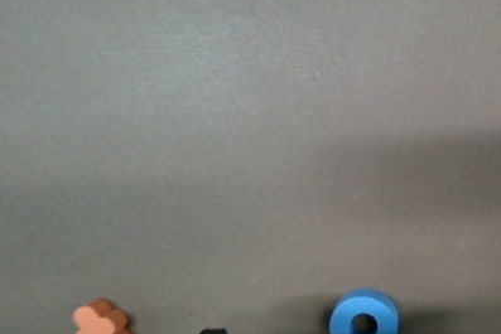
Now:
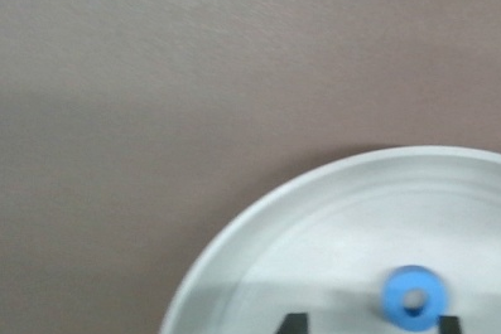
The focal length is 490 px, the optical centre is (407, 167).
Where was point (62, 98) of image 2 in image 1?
out of view
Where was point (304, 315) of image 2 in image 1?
on the gripper
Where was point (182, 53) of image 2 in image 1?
out of view
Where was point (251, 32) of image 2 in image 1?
out of view
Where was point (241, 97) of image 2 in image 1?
out of view
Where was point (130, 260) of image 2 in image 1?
out of view
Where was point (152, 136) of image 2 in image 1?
out of view
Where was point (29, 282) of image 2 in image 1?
out of view
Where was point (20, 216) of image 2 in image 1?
out of view
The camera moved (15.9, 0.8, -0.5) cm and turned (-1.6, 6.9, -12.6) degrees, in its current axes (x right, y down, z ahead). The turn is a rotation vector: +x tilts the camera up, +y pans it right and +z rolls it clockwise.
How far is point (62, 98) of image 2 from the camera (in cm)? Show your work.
In image 1: out of view, so can't triangulate
Estimated depth ≈ 18.1 cm
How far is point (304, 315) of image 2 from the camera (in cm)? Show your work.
In image 1: it moves with the camera, so can't triangulate
Estimated depth ≈ 17.0 cm
